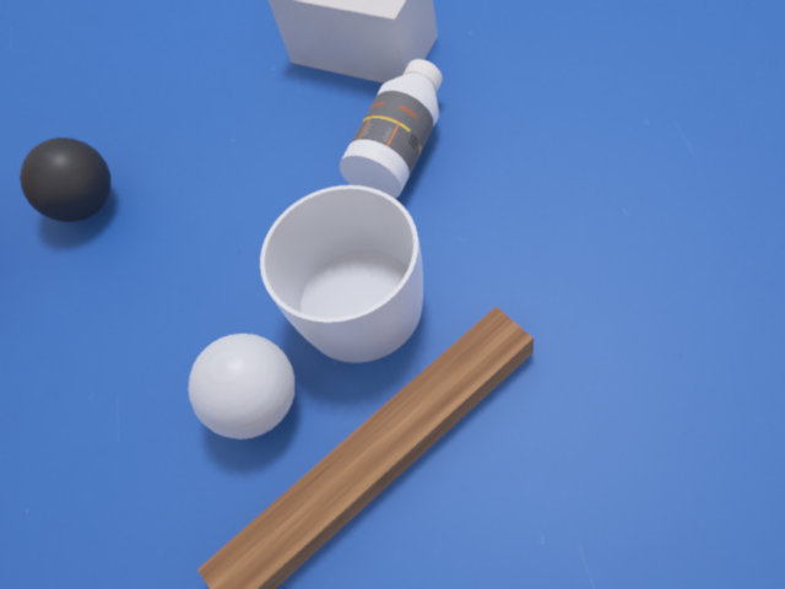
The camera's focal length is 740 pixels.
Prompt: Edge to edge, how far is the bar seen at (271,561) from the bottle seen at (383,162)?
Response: 0.121 m.

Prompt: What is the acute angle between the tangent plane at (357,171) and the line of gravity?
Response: 0 degrees.

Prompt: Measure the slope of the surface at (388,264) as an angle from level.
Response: 0 degrees.

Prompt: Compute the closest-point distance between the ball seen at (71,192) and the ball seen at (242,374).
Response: 0.184 m.

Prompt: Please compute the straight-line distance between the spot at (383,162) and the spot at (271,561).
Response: 0.276 m.

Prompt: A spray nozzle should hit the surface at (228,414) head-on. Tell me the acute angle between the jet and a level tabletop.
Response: 36 degrees.

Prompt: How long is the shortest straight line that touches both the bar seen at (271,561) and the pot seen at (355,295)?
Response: 0.030 m.

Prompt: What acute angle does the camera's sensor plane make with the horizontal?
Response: 31 degrees.

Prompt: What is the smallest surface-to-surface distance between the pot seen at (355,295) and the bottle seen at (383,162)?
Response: 0.042 m.

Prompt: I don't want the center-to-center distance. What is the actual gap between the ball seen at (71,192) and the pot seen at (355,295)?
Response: 0.181 m.

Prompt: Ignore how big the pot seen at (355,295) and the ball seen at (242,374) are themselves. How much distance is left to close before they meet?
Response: 0.017 m.

